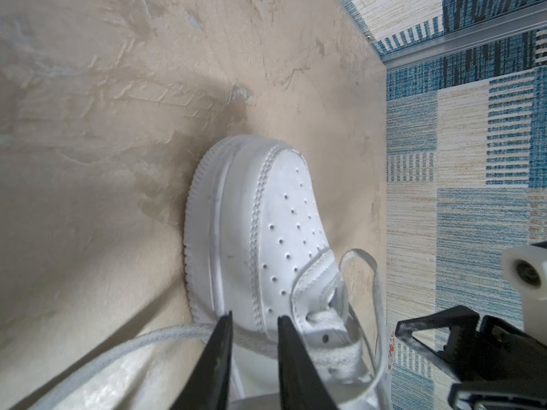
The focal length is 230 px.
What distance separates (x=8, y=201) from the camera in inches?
2.84

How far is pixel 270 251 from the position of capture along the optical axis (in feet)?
0.357

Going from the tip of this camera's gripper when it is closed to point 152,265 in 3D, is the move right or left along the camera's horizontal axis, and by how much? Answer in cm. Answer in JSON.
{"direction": "left", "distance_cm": 5.4}

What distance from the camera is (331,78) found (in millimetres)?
295

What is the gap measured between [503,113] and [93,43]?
0.698 meters

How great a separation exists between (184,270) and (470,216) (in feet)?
2.175

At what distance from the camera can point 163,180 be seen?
0.387 ft

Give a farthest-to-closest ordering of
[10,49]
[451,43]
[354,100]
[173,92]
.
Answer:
[451,43] → [354,100] → [173,92] → [10,49]

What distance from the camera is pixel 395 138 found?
0.626 meters

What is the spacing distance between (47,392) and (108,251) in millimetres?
52

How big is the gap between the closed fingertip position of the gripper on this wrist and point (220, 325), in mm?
17

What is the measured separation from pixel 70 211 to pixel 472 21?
712mm

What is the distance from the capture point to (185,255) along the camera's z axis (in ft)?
0.428

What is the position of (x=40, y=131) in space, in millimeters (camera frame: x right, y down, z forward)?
(-87, -26, 78)

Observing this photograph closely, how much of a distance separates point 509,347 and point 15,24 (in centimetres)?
37.3

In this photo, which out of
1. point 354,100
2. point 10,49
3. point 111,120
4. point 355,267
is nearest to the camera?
point 10,49

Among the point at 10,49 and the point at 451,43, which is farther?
the point at 451,43

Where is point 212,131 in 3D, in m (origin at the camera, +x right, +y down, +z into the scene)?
(-0.040, -0.044, 0.143)

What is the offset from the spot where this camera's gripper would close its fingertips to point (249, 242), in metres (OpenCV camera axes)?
(-0.003, -0.032, 0.013)

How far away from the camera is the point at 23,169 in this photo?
0.245 feet

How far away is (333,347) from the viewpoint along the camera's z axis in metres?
0.112

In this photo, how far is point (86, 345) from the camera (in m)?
0.093

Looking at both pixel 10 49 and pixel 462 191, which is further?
pixel 462 191

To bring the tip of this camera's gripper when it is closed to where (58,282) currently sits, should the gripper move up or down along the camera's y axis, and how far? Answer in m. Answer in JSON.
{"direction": "up", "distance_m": 0.019}

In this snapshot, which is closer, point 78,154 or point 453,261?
point 78,154

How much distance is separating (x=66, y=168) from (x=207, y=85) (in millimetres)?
89

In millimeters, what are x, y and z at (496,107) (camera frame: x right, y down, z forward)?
(463, -191, 512)
